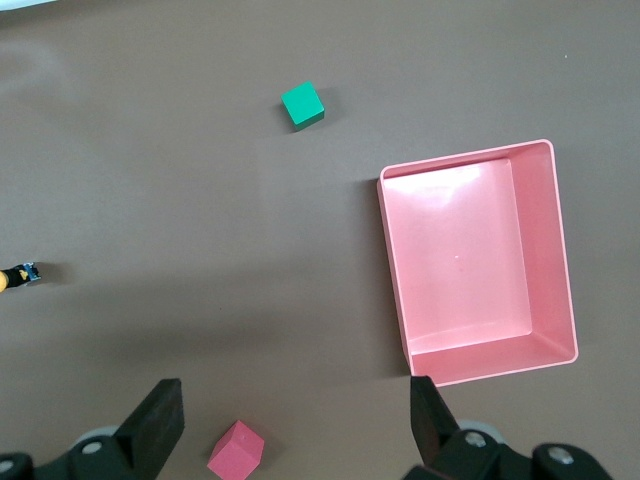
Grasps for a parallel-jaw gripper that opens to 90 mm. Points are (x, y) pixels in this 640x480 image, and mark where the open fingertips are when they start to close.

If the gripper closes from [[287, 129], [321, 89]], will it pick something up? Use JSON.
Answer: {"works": true}

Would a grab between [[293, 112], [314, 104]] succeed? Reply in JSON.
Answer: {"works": false, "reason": "too_narrow"}

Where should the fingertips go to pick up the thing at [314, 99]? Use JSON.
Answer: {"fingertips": [[283, 118], [323, 98]]}

